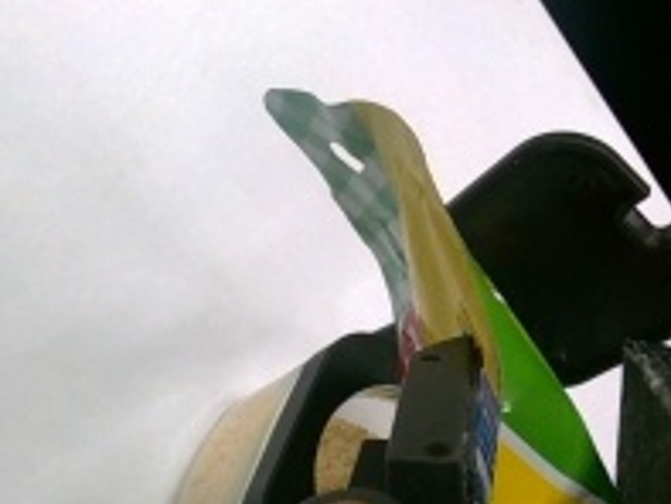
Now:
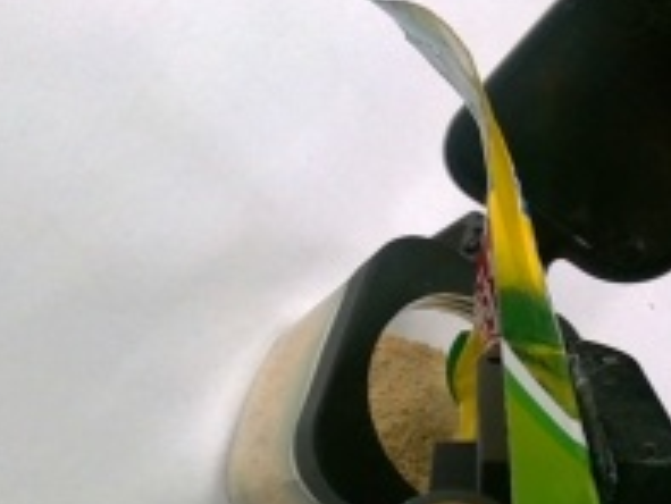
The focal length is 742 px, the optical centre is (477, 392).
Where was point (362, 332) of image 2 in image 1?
[316, 411]
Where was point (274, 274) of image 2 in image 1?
[226, 350]
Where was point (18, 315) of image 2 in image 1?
out of view
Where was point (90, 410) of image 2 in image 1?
[37, 466]
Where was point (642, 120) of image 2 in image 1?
[571, 255]
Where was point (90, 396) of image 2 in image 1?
[39, 453]
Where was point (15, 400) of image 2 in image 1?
out of view
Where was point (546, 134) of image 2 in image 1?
[490, 257]
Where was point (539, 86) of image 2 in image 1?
[488, 219]
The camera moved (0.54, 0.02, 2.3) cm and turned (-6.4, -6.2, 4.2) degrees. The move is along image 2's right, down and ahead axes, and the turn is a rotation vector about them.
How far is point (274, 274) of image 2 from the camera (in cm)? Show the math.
Match in image 1: (226, 350)
Lens distortion: small
Without the rotation = (226, 350) rotated by (6.4, 6.2, -4.2) degrees = (305, 284)
Shift in x = 305 - 274 = 31 px
Pixels from centre = 305 - 477 = -172 px
Depth = (focal length * move right - pixels from centre * move ahead) / shift = (742 * 0.54 - (-172) * 2.3) / 31 = (400.68 - (-395.6)) / 31 = 796.28 / 31 = 25.7 cm
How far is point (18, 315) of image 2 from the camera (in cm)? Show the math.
Match in image 1: out of view, so can't triangulate
Depth ~ 21.0 cm
